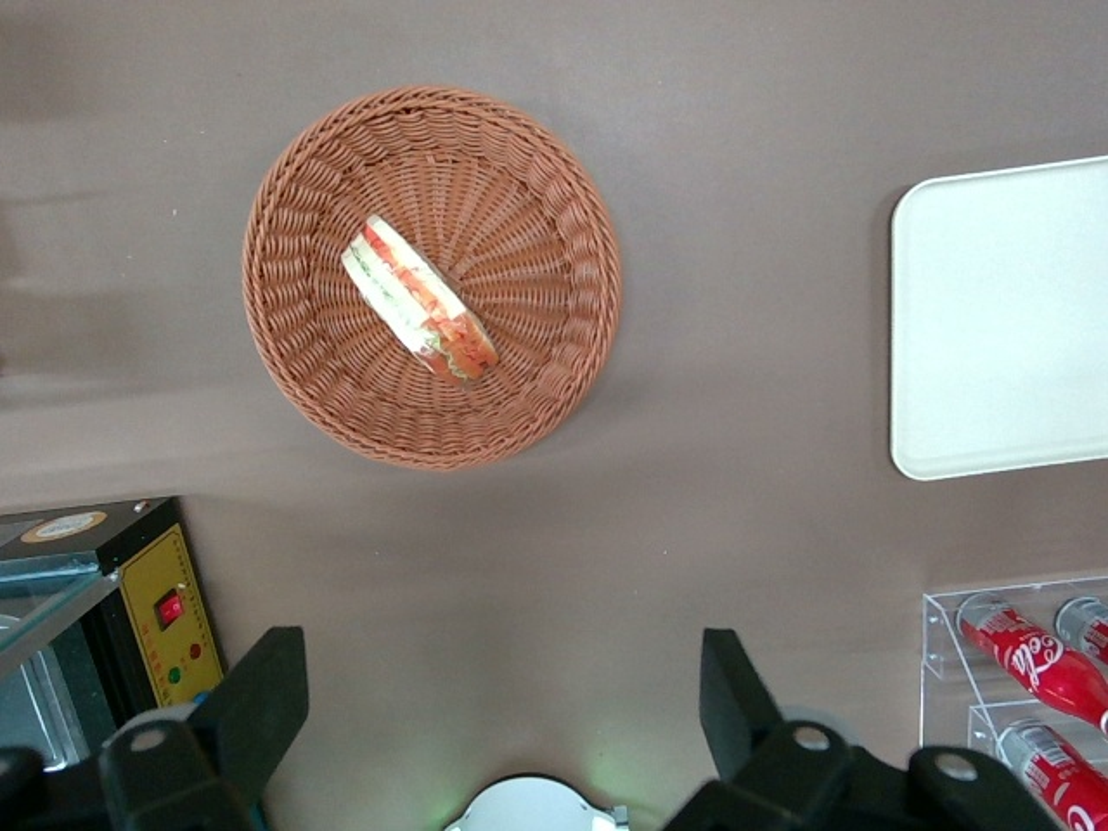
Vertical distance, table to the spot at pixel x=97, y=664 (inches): 5.4
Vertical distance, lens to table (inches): 23.1
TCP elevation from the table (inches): 17.4
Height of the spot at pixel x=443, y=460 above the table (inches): 2.4
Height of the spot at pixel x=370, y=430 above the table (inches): 1.9
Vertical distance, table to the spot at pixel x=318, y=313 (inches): 0.6
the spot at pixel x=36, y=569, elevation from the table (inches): 4.9
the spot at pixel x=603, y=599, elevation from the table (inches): 0.0
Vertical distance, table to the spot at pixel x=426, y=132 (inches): 1.0
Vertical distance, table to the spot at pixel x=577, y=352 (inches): 1.5
